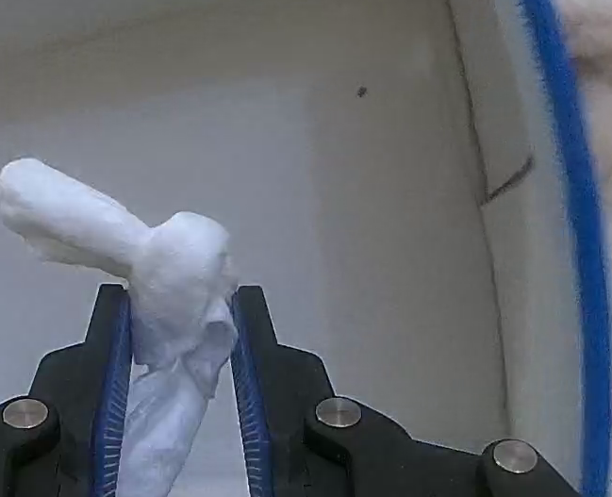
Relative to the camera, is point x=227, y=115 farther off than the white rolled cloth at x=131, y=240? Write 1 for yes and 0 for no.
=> 1
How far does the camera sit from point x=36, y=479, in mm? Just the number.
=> 69
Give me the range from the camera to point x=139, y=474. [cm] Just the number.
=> 10.1
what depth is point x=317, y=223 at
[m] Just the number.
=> 0.228
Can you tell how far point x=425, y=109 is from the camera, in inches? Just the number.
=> 8.8
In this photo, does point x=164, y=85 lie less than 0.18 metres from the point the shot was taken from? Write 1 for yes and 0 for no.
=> 0
